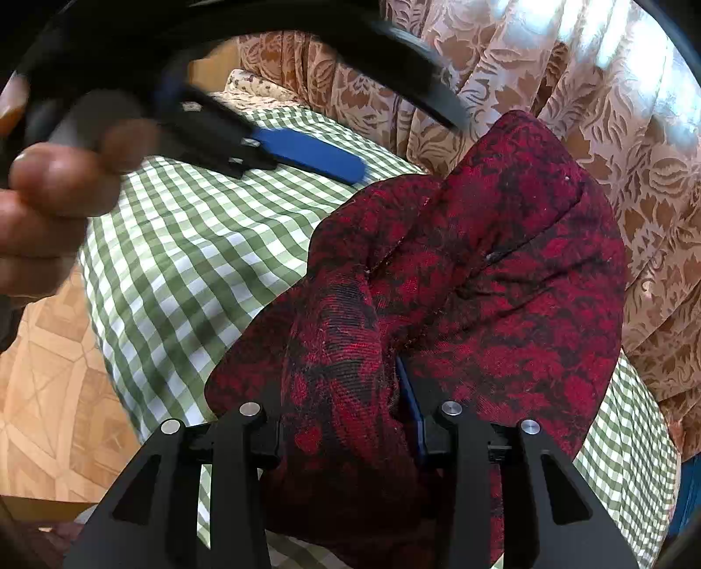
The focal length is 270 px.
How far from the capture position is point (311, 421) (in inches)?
2.95

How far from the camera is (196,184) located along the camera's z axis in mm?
298

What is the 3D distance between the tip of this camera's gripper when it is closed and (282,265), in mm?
141

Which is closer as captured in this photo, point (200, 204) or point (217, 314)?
point (217, 314)

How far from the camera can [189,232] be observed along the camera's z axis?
0.245 meters

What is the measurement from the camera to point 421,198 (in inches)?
6.87

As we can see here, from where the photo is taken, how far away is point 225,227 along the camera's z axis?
0.259 m

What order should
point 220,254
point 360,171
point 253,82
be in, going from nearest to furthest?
point 360,171, point 220,254, point 253,82

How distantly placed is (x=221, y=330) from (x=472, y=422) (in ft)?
0.567

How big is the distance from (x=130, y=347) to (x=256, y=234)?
0.519 ft

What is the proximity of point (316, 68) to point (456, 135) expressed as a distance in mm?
375

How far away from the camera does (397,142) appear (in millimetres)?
509

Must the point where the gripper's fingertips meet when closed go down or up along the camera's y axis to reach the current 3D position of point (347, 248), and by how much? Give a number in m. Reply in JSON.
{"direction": "up", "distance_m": 0.059}

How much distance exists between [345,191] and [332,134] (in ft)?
0.738

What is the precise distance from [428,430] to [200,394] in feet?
0.496

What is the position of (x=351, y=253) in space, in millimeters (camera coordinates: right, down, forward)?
(0, -20, 135)

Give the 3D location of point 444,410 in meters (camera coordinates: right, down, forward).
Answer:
(0.028, 0.035, 0.072)

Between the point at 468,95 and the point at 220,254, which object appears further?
the point at 468,95

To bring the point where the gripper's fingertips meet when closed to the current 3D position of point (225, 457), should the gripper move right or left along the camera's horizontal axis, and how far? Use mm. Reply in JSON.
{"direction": "left", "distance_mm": 33}

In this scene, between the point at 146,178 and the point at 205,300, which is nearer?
the point at 205,300

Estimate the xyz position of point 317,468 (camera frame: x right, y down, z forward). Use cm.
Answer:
(-1.0, 5.2, 6.8)

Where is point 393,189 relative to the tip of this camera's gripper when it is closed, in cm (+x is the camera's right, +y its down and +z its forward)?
(2.5, -10.1, 3.1)

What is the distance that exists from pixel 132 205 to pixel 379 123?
0.498 metres

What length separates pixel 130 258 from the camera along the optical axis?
0.196 meters

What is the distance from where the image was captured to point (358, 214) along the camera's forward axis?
13.8 centimetres

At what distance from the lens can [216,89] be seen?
67.3cm

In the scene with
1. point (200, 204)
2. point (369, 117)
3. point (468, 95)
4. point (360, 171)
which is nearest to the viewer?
point (360, 171)
